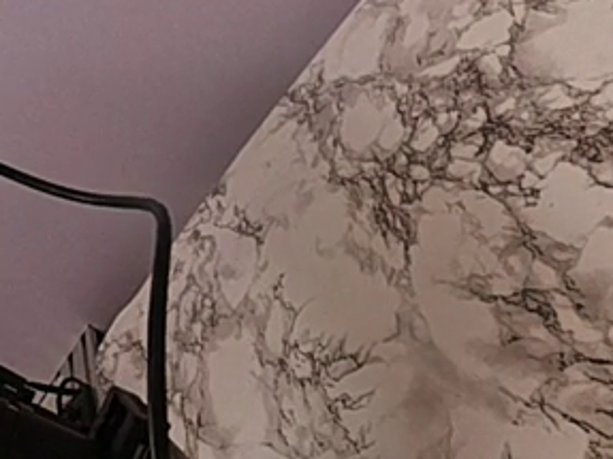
estimated depth of the spot at pixel x=342, y=372:
0.422 m.
3D dist the spot at pixel x=342, y=372 to the spot at pixel x=33, y=169:
0.483 m.
distance camera to the spot at pixel x=445, y=372:
0.357 m.
the spot at pixel x=351, y=257 distance from viewpoint:
0.483 m.
distance from camera to the spot at pixel x=214, y=210:
0.721 m.
distance from the spot at pixel x=406, y=28 to the spot at pixel x=214, y=210:
0.254 m.
the spot at pixel x=33, y=169 range from camera:
0.756 m.
